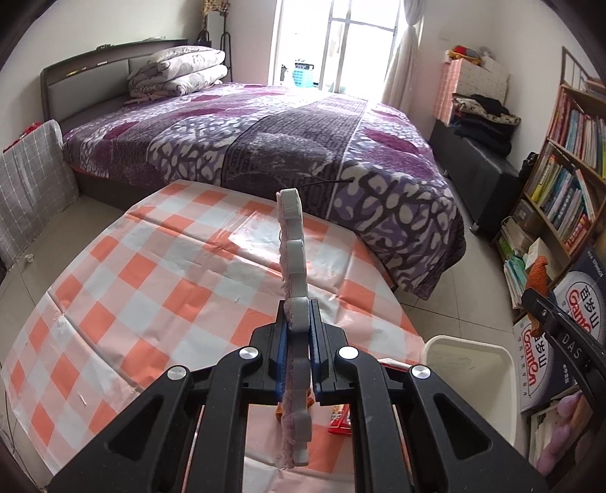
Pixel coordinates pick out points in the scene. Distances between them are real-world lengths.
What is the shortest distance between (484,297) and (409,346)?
710mm

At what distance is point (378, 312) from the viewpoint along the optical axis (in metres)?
0.34

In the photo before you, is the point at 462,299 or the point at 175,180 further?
the point at 462,299

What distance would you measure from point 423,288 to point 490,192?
795 millimetres

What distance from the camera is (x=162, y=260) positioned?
0.34 metres

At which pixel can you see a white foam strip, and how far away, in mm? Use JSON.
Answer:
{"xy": [293, 243], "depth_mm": 112}

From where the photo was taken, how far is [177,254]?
346 mm

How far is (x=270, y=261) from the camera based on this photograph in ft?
1.17

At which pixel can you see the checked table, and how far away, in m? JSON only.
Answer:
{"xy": [132, 288], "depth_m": 0.293}

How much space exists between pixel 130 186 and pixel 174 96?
0.99m

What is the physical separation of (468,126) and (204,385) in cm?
185.8

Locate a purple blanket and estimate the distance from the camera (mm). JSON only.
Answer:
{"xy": [264, 144], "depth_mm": 492}

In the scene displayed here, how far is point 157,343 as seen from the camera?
0.812 feet

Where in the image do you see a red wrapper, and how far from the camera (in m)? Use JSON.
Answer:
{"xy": [341, 421], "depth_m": 0.183}

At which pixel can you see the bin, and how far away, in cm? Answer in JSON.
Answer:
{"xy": [470, 360], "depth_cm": 30.7}

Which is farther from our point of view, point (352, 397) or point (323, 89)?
point (323, 89)

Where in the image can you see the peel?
(538, 273)

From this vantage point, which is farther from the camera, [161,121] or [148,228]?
[161,121]

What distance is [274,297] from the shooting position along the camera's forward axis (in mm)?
317

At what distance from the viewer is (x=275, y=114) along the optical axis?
0.66m

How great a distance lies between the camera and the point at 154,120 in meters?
0.67

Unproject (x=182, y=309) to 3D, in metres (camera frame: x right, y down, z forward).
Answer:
(-0.161, 0.081, 0.288)

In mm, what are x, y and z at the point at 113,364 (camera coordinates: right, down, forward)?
(-243, 149, 207)
